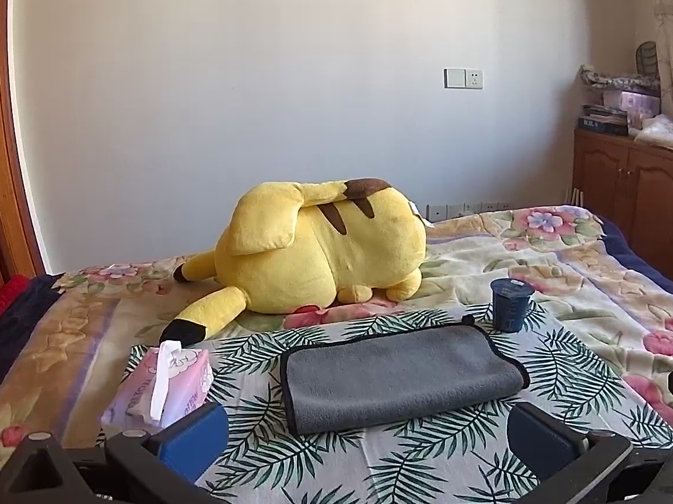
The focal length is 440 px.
Which way, left or right in the image, would the soft tissue pack be shoved if the yellow plush toy were pushed straight into it?

left

Would the soft tissue pack sit on the right once the photo is rotated through 180 degrees?

yes

